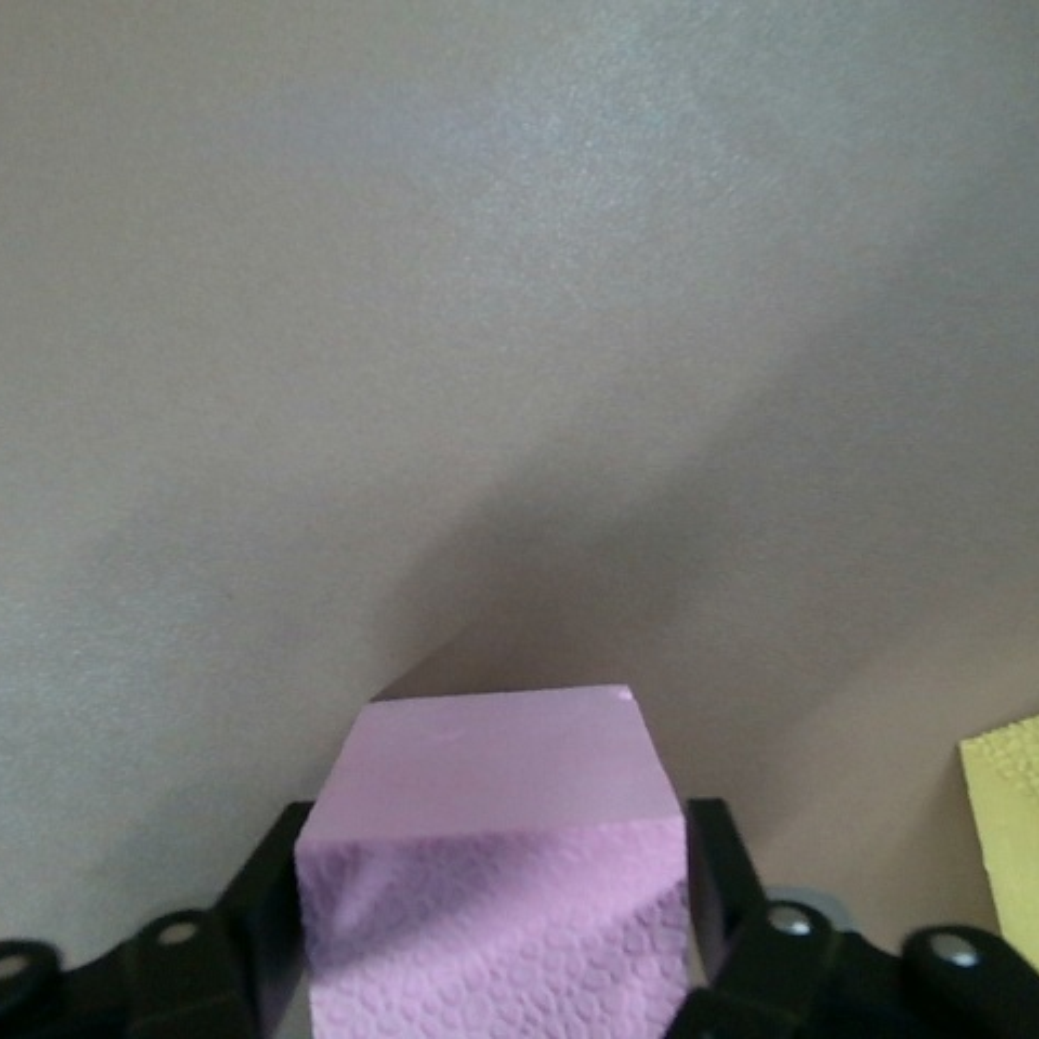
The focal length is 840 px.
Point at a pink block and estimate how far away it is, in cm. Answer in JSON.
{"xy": [488, 856], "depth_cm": 12.1}
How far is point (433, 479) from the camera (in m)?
0.179
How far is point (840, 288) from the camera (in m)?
0.181
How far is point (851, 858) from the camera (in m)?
0.200
